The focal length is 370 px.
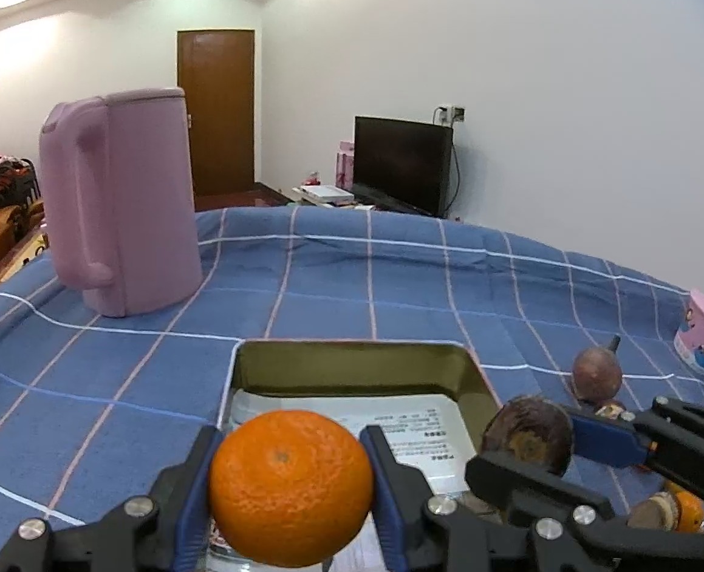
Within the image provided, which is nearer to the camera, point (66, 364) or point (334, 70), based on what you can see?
point (66, 364)

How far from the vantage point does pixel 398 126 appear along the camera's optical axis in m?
1.772

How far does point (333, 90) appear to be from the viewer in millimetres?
2562

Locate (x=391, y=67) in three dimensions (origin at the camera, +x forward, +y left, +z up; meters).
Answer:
(1.945, -0.284, 1.315)

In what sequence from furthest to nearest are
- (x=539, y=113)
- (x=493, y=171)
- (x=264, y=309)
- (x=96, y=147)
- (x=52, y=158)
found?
(x=493, y=171), (x=539, y=113), (x=264, y=309), (x=96, y=147), (x=52, y=158)

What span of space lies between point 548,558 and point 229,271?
0.402 m

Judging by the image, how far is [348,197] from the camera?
2191 millimetres

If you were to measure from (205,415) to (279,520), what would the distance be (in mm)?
160

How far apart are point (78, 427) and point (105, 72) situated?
170.50 inches

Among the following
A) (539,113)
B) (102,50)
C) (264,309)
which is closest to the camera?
(264,309)

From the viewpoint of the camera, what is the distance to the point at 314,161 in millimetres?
3044

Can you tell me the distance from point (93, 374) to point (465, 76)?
5.989 ft

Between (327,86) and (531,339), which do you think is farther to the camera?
(327,86)

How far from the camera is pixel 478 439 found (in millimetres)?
205

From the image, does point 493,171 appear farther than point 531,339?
Yes

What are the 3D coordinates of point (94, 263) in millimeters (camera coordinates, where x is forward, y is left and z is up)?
(276, 229, 29)

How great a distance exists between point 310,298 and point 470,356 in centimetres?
18.7

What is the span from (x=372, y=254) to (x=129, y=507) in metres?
0.377

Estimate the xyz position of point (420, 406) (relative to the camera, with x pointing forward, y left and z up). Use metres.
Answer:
(0.239, -0.048, -0.080)

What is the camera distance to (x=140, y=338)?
0.276 metres

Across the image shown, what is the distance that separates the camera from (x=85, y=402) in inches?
7.74

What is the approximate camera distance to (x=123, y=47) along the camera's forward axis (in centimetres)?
283.7

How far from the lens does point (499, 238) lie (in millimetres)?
446
